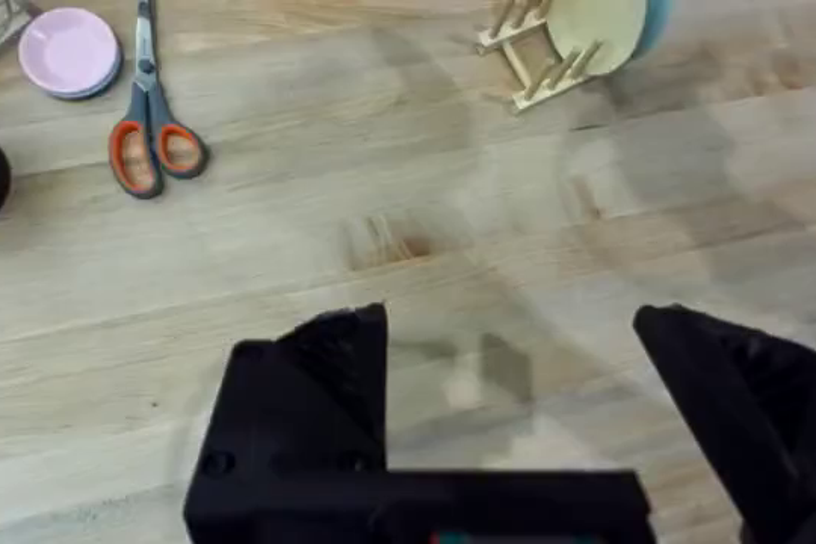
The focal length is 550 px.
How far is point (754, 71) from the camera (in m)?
0.548
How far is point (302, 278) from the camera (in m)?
0.473
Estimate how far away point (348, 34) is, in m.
0.517
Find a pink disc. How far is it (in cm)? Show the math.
Location: (67, 44)
Opposite edges: (18, 50), (117, 50)
Apparent size = 117 − 18 = 99 px
True size ≈ 8.1 cm
Distance from the camera = focal length × true size / apparent size = 550 × 8.1 / 99 = 45.0 cm
